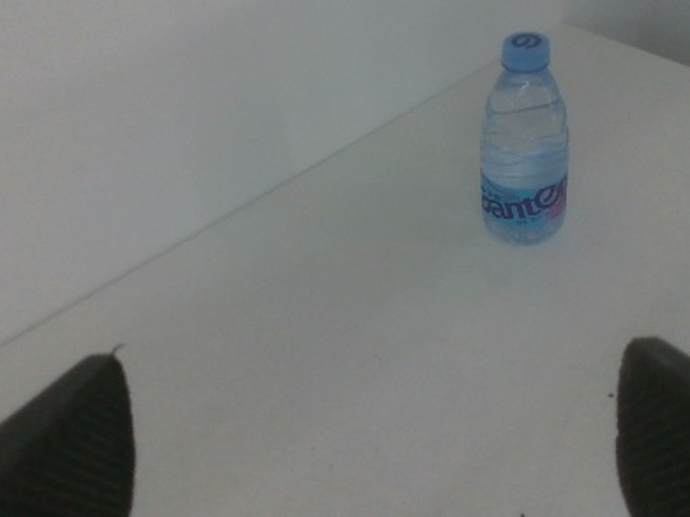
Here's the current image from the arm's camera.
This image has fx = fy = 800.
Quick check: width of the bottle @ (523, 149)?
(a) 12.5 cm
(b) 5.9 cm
(b)
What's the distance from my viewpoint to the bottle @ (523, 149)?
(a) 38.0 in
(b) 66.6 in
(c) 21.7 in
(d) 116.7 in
(c)
